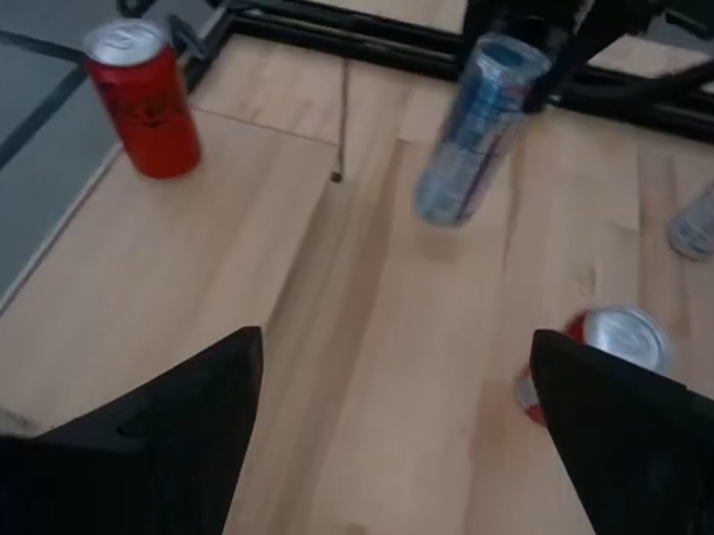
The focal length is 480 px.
[INFO] camera depth of the point at x=552, y=366: 10 cm
[INFO] camera depth of the point at x=634, y=375: 8 cm
[INFO] camera depth of the point at x=698, y=208: 46 cm
[INFO] camera depth of the point at x=104, y=248: 41 cm
